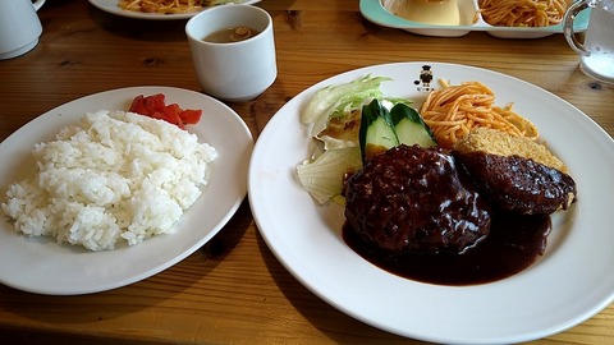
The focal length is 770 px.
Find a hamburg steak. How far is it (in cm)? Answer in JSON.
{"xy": [415, 203], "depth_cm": 51.4}
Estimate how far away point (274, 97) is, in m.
0.68
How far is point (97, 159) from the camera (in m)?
0.56
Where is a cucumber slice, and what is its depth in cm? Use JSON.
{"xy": [375, 130], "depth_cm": 58.0}
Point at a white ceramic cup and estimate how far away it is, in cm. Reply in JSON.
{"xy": [233, 56], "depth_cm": 63.0}
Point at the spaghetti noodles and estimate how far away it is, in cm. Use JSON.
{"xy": [470, 114], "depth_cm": 62.1}
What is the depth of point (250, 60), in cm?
63.9
